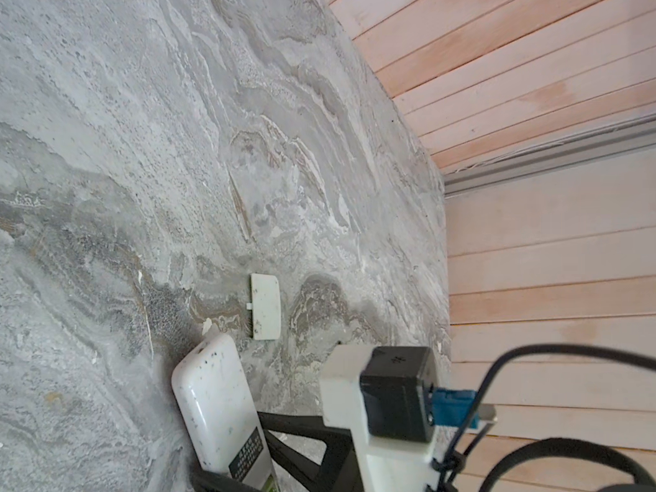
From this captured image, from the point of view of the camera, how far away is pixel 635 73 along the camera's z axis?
0.753 m

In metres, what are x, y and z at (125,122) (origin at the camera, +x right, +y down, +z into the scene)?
(-0.120, -0.070, 0.236)

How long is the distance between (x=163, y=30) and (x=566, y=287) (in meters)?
0.763

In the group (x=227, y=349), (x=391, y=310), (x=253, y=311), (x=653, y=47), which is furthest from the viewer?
(x=653, y=47)

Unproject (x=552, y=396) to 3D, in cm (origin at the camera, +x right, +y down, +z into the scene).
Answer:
(35.0, 23.5, 78.5)

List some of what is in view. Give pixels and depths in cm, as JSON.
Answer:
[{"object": "white remote control", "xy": [215, 410], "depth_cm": 23.5}]

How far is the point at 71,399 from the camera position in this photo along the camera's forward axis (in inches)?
6.91

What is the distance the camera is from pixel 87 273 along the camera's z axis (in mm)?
196

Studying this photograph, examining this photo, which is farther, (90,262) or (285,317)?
(285,317)

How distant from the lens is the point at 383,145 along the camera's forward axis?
0.629 metres

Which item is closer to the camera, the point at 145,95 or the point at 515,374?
the point at 145,95

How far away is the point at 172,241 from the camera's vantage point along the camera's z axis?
254 mm

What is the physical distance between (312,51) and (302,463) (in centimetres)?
38.0

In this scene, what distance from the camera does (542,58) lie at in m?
0.698

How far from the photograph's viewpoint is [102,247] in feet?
0.677

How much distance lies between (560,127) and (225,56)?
2.219 ft

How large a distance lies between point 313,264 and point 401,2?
1.120ft

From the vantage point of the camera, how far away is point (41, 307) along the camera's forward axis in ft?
0.558
